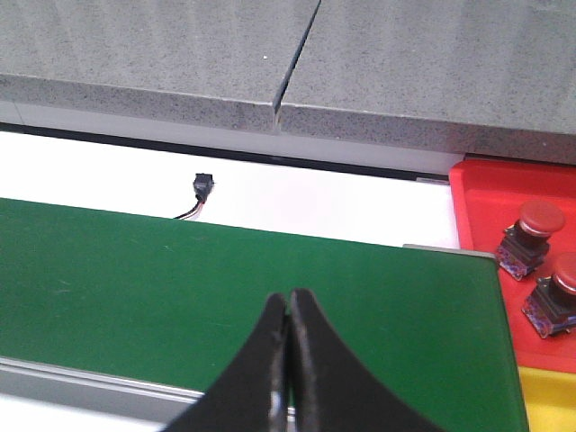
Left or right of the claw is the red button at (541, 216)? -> Right
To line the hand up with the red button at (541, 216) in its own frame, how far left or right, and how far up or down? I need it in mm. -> Right 221 millimetres, then down 77 millimetres
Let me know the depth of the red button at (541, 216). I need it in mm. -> Approximately 395 millimetres
